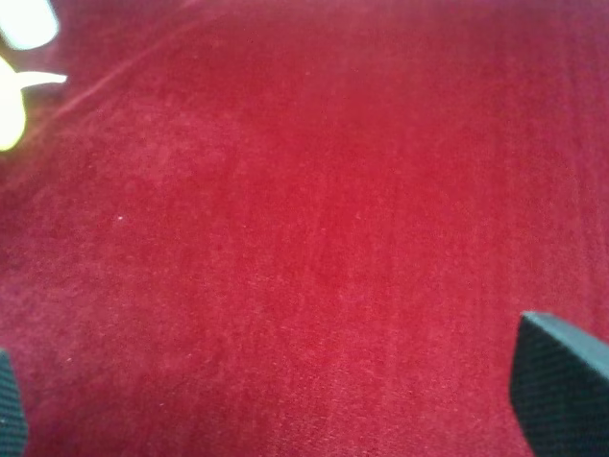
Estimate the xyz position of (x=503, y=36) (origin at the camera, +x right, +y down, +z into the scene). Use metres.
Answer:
(0.176, -0.170, 0.526)

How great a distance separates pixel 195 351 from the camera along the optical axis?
37.6 centimetres

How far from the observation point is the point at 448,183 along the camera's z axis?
1.439ft

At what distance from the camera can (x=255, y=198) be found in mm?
439

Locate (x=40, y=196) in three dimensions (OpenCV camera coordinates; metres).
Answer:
(-0.198, -0.024, 0.450)

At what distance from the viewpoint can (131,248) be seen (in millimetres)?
420

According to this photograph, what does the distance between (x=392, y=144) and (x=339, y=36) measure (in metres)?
0.134

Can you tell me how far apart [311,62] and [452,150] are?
0.489 feet

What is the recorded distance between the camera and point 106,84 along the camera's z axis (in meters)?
0.512

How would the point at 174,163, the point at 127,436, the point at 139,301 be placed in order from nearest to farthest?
the point at 127,436
the point at 139,301
the point at 174,163

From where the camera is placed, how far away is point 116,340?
0.383 metres

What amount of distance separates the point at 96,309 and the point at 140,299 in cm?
2.9

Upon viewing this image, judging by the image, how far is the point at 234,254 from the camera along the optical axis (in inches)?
16.27

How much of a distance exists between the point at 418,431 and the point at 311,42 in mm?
345

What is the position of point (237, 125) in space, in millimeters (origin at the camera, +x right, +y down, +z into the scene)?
(-54, -83, 480)

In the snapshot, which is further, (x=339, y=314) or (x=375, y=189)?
(x=375, y=189)

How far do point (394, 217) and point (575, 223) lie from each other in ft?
0.414

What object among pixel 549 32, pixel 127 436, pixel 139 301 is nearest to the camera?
pixel 127 436

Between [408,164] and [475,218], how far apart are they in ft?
0.217

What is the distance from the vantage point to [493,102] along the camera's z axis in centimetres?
48.3

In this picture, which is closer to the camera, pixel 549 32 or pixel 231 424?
pixel 231 424

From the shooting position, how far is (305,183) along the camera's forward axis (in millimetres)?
444

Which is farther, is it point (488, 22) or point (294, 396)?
point (488, 22)
